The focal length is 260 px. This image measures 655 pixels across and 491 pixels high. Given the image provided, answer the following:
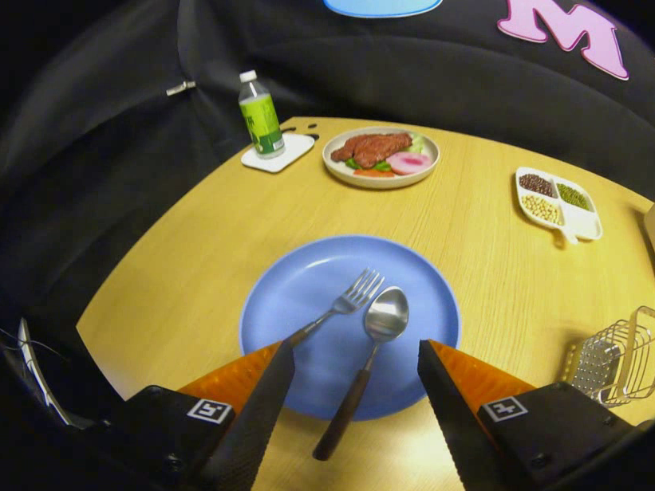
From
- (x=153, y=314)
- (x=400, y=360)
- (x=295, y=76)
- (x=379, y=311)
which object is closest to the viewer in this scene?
(x=400, y=360)

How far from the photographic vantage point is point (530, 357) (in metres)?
0.168

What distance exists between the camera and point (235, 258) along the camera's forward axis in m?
0.323

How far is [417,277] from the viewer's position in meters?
0.250

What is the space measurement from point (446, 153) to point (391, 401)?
470 millimetres

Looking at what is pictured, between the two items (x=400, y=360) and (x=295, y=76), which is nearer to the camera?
(x=400, y=360)

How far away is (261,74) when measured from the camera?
2.028 feet

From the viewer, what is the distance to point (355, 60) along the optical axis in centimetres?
48.5

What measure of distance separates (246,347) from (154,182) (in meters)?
0.786

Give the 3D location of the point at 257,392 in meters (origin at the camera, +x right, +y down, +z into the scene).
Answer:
(-0.031, 0.069, 0.090)

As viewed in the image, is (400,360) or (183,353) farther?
(183,353)

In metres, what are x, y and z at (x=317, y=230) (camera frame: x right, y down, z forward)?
(-0.013, -0.022, 0.334)

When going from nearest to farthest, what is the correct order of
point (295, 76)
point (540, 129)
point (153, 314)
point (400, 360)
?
point (400, 360) < point (153, 314) < point (540, 129) < point (295, 76)

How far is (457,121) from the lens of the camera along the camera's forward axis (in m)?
0.509

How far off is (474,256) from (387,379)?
0.601ft

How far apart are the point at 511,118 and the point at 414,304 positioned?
1.852ft

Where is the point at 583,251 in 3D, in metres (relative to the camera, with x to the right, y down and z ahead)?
(0.347, 0.009, 0.228)

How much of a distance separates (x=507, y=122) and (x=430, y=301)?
552 mm

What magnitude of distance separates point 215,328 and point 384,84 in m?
0.664

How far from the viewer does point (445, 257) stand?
0.271 metres

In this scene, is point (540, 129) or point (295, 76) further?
point (295, 76)

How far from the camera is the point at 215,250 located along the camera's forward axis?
341 millimetres

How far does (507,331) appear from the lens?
195 millimetres
